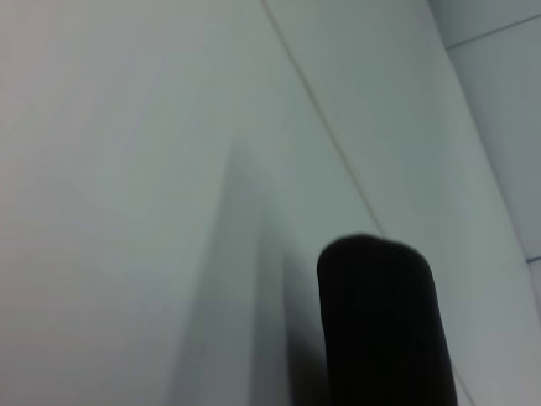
1. Not the pixel distance, the real one: how far is point (471,375) from point (145,40), in millimeters? Format: JSON
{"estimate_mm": 379}
2. Camera-to-point (219,146) range, in millimeters? Format: JSON
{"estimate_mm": 238}
3. Does the camera see point (146,121) at a greater distance than point (316,125)? Format: JSON
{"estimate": false}
4. Which of these two is further from the camera: point (471,375), point (41,298)? Format: JSON
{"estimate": "point (471,375)"}
5. Is point (357,175) less than 500 millimeters away from where the picture was taken? Format: JSON
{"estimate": true}
